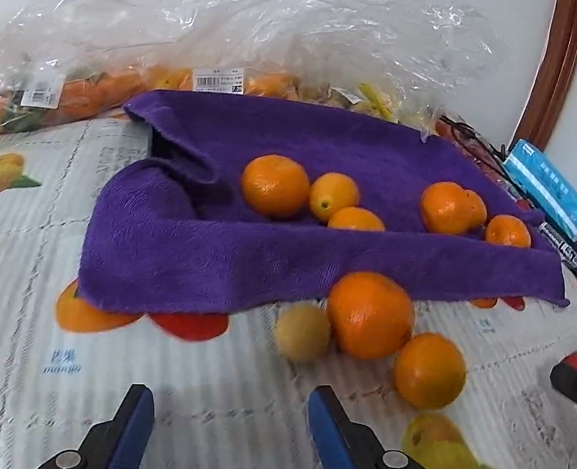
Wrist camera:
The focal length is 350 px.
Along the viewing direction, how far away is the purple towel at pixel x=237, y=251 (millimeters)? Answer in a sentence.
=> In camera coordinates, the purple towel at pixel x=237, y=251 has a depth of 140 mm.
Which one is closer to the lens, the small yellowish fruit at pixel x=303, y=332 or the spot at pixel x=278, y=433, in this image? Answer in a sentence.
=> For the small yellowish fruit at pixel x=303, y=332 versus the spot at pixel x=278, y=433, closer to the camera is the spot at pixel x=278, y=433.
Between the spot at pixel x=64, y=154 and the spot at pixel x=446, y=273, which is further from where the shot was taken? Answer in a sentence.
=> Between the spot at pixel x=64, y=154 and the spot at pixel x=446, y=273, the one that lies farther from the camera is the spot at pixel x=64, y=154.
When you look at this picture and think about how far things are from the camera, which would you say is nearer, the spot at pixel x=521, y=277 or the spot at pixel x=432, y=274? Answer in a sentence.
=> The spot at pixel x=521, y=277 and the spot at pixel x=432, y=274 differ in depth, and the closer of them is the spot at pixel x=432, y=274.
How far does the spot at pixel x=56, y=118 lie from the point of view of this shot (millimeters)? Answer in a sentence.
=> In this image, the depth of the spot at pixel x=56, y=118 is roughly 265 mm.
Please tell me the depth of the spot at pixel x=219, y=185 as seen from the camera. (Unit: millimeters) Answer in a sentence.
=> The distance from the camera to the spot at pixel x=219, y=185 is 218 mm.
